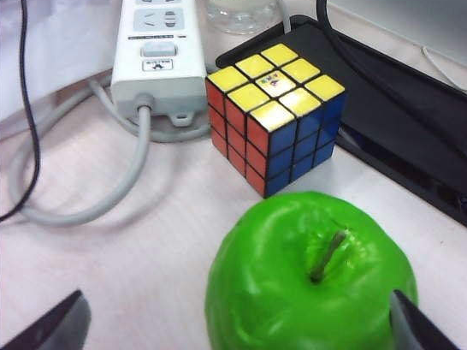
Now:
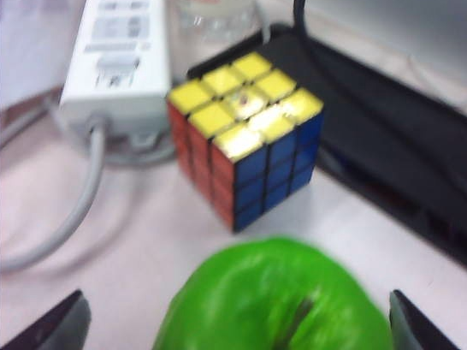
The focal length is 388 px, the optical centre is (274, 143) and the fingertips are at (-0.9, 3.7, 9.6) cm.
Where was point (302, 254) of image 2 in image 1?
[333, 203]
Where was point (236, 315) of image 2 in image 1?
[281, 246]
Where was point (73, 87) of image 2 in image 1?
[121, 70]
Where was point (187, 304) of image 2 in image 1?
[239, 239]
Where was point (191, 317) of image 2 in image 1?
[243, 247]
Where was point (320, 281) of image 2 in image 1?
[349, 223]
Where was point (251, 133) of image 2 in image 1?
[283, 108]
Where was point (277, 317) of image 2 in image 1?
[313, 249]
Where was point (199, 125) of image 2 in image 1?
[237, 101]
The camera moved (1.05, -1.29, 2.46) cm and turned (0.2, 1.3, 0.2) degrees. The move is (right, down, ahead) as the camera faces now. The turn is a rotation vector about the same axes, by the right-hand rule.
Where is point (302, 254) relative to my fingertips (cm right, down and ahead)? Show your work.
Same point in image 1: (333, 203)
Lens distortion: small
Corrected for the turn = (333, 203) rotated by (-0.2, -1.3, -0.2) degrees = (324, 204)
Parallax in y = 204 − 254 = -50 px
Pixels from centre = 204 − 143 = 61 px
Depth = (focal length × move down − pixels from centre × move ahead) ÷ parallax = (388 × (-1.29) − 61 × 2.46) ÷ (-50) = (-500.52 − 150.06) ÷ (-50) = -650.58 ÷ (-50) = 13.0 cm
Right of the camera = (x − centre x) × depth ÷ focal length = (302 − 274) × 13.0 ÷ 388 = 0.9 cm
Down from the camera = (y − centre y) × depth ÷ focal length = (254 − 143) × 13.0 ÷ 388 = 3.7 cm
From the fingertips = (right, down, depth) − fingertips = (0.9, 3.7, 13.0) − (-0.9, 3.7, 9.6) = (1.8, 0.0, 3.4) cm
Would closing now pinch that exact spot? no
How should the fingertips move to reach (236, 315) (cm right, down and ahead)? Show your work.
Same point in image 1: (281, 246)
Lens distortion: small
Corrected for the turn = (281, 246) rotated by (-0.2, -1.3, -0.2) degrees = (273, 247)
Parallax in y = 247 − 315 = -68 px
Pixels from centre = 247 − 143 = 104 px
Depth = (focal length × move down − pixels from centre × move ahead) ÷ parallax = (388 × (-1.29) − 104 × 2.46) ÷ (-68) = (-500.52 − 255.84) ÷ (-68) = -756.36 ÷ (-68) = 11.1 cm
Right of the camera = (x − centre x) × depth ÷ focal length = (236 − 274) × 11.1 ÷ 388 = -1.1 cm
Down from the camera = (y − centre y) × depth ÷ focal length = (315 − 143) × 11.1 ÷ 388 = 4.9 cm
From the fingertips = (right, down, depth) − fingertips = (-1.1, 4.9, 11.1) − (-0.9, 3.7, 9.6) = (-0.2, 1.2, 1.5) cm
Would closing now pinch that exact spot? maybe
